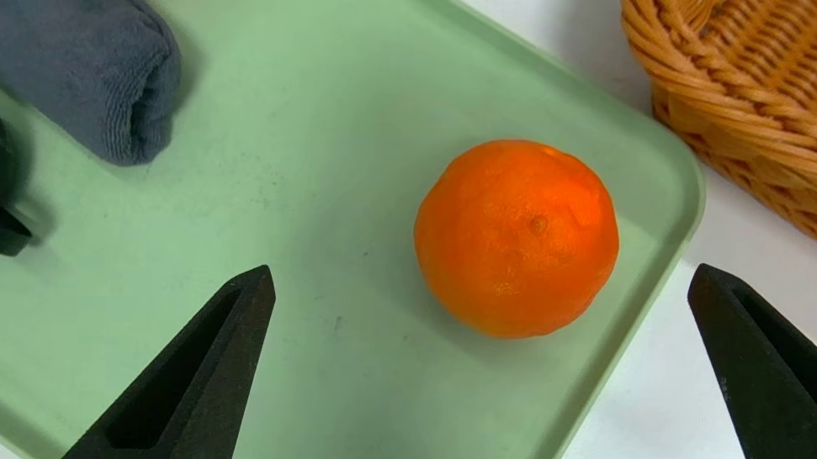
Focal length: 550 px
(1) If the rolled grey towel located at x=66, y=67 were picked up and set down at the orange located at x=517, y=239, which way would it have moved across the image: left or right?
Solution: Right.
(2) Is the orange located at x=517, y=239 small enough across to fit between gripper fingers set to 13 centimeters? Answer yes or no.
Solution: Yes.
(3) If the robot picked up the rolled grey towel located at x=66, y=67 and carried it over to the green tray located at x=328, y=436, would it move up or down in the image?
Solution: Down.
(4) In terms of the image's left and right, which way does the rolled grey towel located at x=66, y=67 go to reach the green tray located at x=328, y=436?
Solution: Right.
(5) Which way in the image, up or down, should the robot move the orange located at x=517, y=239 to put it at the green tray located at x=328, y=436?
Solution: Down.
